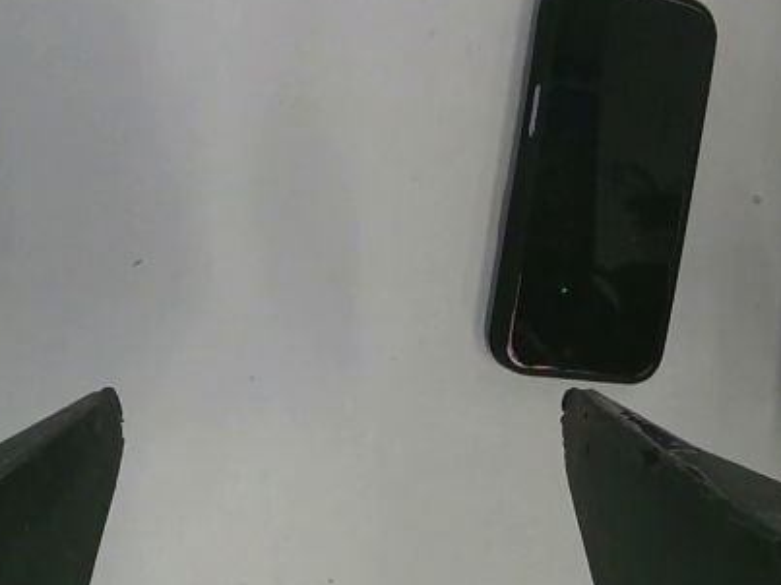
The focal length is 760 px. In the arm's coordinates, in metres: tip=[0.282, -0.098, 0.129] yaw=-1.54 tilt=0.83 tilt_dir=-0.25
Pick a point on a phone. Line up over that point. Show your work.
Phone: at (623, 51)
Spot straight below the gripper: (243, 341)
Error right in the image: about 0.143 m
Error up in the image: about 0.107 m
Image right, in the arm's axes = (cos(yaw), sin(yaw)) = (cos(-1.54), sin(-1.54)) = (0.031, -1.000)
Image up, in the arm's axes = (-sin(yaw), cos(yaw)) = (1.000, 0.031)
Move = error right * image right + error up * image up = 0.143 * (0.031, -1.000) + 0.107 * (1.000, 0.031) = (0.111, -0.140) m
New position = tip + move = (0.282, -0.098) + (0.111, -0.140) = (0.393, -0.238) m
Distance to move = sqrt(0.111^2 + (-0.140)^2) = 0.179 m
Lined up already (within 0.02 m)? 0.179 >= 0.02, so no
